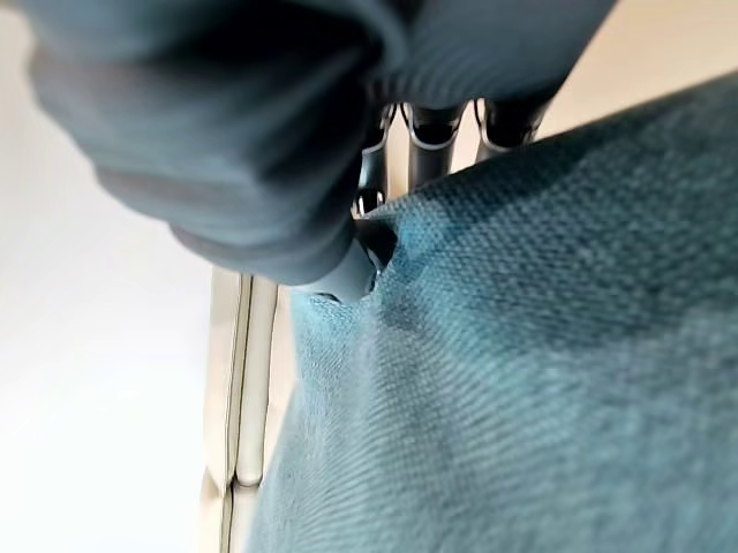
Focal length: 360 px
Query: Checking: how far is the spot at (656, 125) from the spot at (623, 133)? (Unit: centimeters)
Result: 0.5
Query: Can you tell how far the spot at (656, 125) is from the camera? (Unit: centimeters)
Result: 6.9
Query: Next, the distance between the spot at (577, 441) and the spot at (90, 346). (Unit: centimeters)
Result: 81.2
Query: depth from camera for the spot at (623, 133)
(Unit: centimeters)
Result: 7.2
